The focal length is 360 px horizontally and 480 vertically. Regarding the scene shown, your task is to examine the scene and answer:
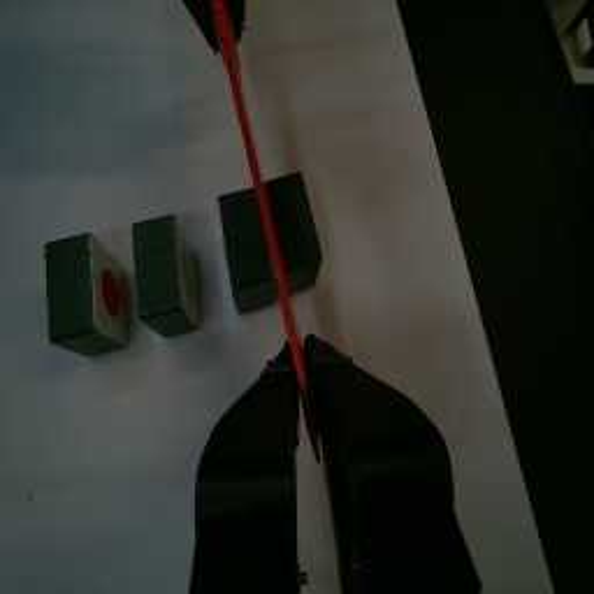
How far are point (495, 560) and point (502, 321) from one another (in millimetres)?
84

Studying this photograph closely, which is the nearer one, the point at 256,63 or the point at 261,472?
the point at 261,472

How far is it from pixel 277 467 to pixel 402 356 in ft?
0.395

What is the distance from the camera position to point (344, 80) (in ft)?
0.704

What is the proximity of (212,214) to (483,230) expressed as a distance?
0.486 feet

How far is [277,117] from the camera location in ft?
0.683

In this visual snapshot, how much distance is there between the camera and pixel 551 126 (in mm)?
210

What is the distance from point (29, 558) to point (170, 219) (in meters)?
0.128

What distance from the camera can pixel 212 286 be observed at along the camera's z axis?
0.185 metres

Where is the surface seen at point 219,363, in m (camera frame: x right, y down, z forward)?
(-0.039, 0.024, 0.177)

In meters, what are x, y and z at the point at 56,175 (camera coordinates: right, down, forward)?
(-0.136, -0.052, 0.199)

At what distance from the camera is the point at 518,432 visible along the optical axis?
171 mm

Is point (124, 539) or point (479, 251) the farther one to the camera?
point (479, 251)

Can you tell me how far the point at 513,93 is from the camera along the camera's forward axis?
215mm

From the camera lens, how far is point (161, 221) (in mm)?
157

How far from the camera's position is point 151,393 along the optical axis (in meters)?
0.173

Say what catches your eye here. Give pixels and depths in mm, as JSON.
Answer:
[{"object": "largest block", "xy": [242, 251], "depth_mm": 152}]

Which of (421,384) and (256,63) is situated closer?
(421,384)
